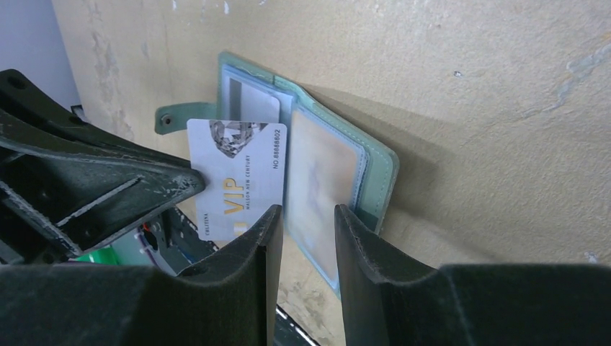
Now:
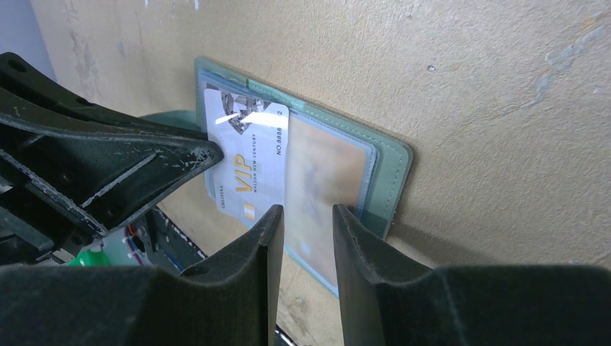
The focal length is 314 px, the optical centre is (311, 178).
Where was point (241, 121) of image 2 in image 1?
moved
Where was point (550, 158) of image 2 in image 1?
[568, 157]
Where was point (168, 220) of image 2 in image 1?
[183, 217]
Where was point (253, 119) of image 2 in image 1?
moved
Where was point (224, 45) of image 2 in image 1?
[252, 48]
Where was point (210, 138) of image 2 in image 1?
moved
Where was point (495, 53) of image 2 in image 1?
[519, 61]
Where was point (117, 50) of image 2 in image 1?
[140, 51]
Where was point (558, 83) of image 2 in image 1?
[578, 89]
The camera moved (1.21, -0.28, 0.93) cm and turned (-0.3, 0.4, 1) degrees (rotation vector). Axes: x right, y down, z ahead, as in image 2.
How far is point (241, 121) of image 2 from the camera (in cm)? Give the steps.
In image 1: it moved, so can't triangulate
Depth ≈ 17.5 cm
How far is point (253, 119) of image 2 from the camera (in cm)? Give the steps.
In image 1: it moved, so can't triangulate
Depth ≈ 17.0 cm
